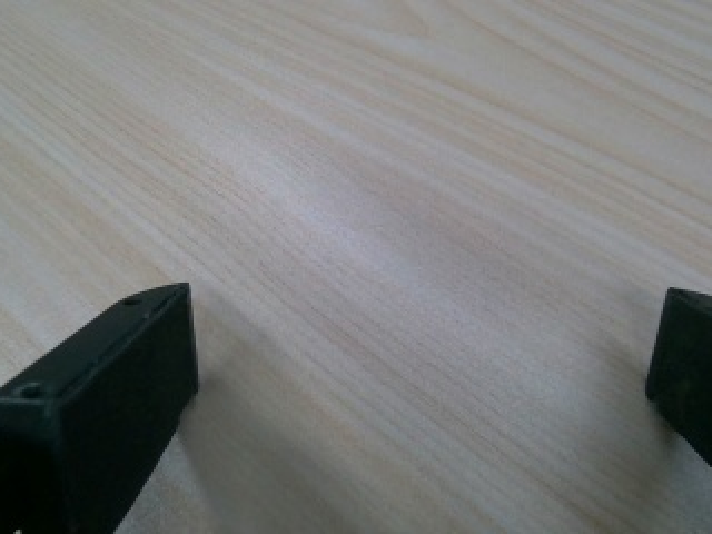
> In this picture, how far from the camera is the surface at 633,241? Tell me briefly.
The surface at 633,241 sits about 11.1cm away.
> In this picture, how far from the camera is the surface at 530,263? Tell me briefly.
The surface at 530,263 sits about 10.9cm away.
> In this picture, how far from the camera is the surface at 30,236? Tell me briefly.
The surface at 30,236 sits about 11.7cm away.
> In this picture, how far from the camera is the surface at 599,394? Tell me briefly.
The surface at 599,394 sits about 9.5cm away.
